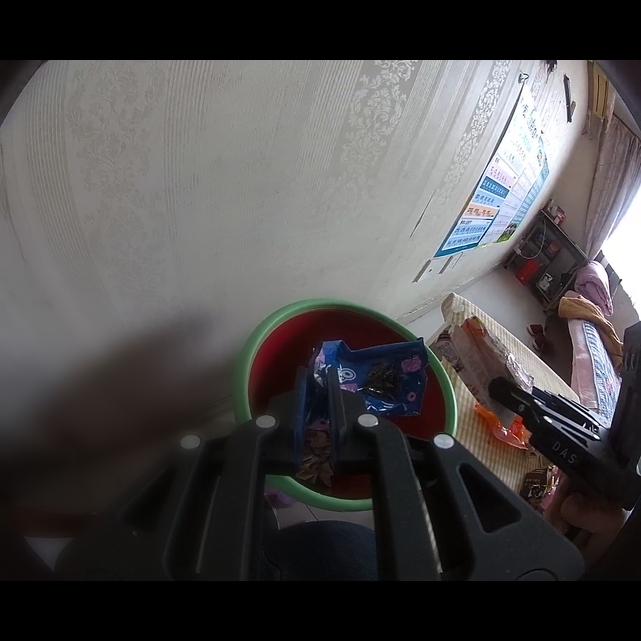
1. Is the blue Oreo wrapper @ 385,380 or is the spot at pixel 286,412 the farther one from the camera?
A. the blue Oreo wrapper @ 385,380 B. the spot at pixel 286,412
A
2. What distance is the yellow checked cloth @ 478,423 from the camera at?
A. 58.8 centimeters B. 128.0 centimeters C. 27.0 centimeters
C
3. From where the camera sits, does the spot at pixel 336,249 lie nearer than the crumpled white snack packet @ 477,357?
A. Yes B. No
B
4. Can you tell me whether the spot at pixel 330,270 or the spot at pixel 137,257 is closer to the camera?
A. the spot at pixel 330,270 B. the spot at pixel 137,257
B
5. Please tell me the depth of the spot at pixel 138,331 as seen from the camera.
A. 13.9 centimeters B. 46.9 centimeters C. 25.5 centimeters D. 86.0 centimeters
C
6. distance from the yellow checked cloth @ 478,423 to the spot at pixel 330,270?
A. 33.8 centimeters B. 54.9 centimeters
A
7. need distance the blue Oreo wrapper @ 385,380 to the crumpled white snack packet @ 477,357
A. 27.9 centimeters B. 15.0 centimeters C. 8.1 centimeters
C
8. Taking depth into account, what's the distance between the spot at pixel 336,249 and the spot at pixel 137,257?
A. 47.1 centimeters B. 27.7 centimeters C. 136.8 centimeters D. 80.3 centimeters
B
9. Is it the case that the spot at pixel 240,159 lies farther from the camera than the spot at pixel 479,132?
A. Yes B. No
B
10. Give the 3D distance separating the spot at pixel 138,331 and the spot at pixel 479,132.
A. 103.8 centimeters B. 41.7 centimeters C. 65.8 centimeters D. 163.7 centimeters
C
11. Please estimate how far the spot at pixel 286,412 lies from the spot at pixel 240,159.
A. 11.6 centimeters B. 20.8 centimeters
B
